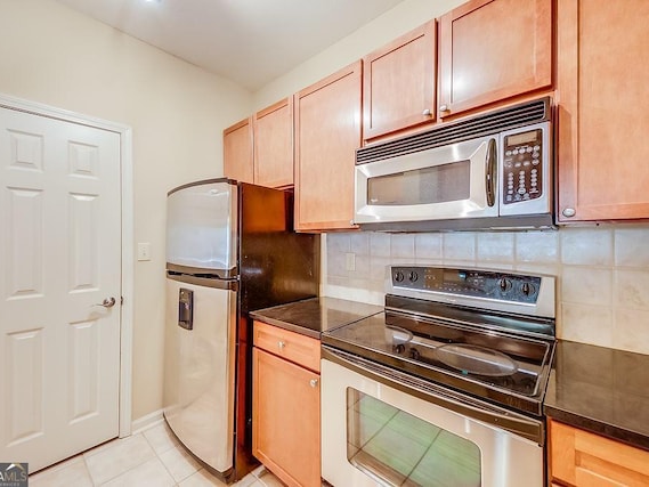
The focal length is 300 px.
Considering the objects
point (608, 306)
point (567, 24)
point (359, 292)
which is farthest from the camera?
point (359, 292)

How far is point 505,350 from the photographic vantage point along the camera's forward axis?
114 centimetres

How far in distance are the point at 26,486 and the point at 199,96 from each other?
2.60m

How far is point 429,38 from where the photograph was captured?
4.18 ft

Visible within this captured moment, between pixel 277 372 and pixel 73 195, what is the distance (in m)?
1.55

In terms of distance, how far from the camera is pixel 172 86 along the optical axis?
2190 millimetres

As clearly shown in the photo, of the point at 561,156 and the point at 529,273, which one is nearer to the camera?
the point at 561,156

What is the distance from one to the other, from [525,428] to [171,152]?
7.95 ft

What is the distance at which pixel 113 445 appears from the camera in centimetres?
189

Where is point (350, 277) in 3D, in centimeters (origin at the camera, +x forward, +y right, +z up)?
(197, 17, -22)

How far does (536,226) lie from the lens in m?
1.04

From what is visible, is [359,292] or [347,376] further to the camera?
[359,292]

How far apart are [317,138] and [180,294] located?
1.23 metres

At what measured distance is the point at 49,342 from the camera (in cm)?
168

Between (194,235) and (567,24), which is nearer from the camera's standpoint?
(567,24)

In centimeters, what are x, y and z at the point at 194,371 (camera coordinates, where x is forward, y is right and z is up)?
(173, -75, -73)

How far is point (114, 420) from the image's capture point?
6.31 feet

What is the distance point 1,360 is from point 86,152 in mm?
1203

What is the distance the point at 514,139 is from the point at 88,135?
7.24ft

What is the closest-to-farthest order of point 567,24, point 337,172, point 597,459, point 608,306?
1. point 597,459
2. point 567,24
3. point 608,306
4. point 337,172

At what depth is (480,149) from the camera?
107cm

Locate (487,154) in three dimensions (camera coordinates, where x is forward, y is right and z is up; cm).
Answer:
(105, 56, 31)

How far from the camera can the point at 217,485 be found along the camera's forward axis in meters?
1.58
